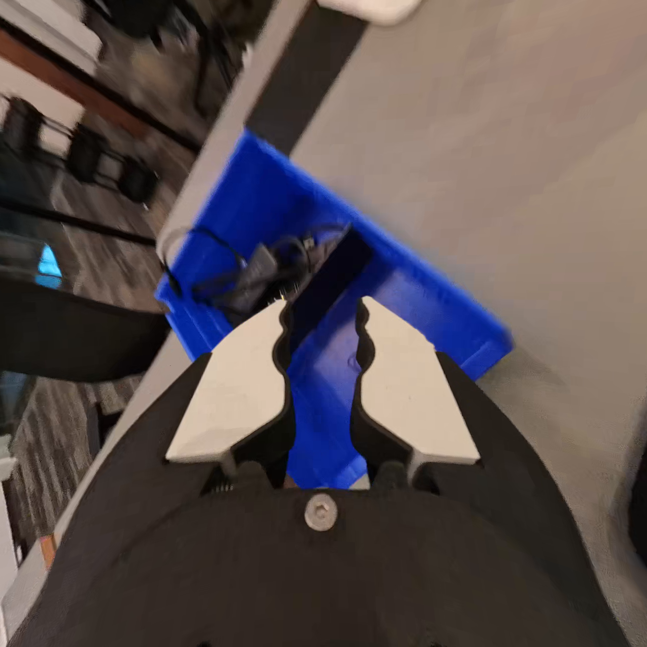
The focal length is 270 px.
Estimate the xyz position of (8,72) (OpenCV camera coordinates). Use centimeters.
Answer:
(-269.7, -214.9, 232.2)

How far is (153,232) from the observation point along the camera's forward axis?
199.8 centimetres

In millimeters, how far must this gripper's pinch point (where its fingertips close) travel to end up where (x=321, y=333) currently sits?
179

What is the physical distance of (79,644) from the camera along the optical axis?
0.118 feet

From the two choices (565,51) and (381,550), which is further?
(565,51)

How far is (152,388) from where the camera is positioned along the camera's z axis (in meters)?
0.71

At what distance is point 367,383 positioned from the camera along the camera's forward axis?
80 millimetres

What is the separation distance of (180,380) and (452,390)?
8.0cm

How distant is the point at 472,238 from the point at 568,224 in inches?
2.63

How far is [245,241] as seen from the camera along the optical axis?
336 millimetres

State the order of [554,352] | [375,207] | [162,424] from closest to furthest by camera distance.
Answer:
1. [162,424]
2. [554,352]
3. [375,207]

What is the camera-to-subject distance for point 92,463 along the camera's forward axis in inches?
91.68

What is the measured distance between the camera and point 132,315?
797 millimetres

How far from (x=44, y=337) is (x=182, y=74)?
2.12 meters

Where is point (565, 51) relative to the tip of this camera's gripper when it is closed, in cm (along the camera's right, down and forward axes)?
(19.7, -21.1, 7.8)

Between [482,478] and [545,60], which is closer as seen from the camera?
[482,478]

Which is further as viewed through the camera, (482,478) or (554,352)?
(554,352)

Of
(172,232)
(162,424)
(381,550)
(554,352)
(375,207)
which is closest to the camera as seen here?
(381,550)

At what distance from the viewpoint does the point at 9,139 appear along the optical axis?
4.736 ft

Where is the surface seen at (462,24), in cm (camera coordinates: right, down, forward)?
(13.4, -28.8, 26.1)

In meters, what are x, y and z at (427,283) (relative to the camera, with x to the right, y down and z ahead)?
(0.088, -0.033, 0.229)

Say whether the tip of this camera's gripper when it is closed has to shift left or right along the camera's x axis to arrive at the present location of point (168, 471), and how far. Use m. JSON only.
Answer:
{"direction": "left", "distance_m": 0.034}

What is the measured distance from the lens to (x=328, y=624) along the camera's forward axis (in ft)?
0.12

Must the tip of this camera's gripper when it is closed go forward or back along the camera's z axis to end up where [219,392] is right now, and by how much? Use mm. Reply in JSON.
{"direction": "back", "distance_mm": 65}

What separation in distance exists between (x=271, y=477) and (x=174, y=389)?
0.18 metres

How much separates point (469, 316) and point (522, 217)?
108mm

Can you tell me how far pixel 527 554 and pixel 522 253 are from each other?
0.806 feet
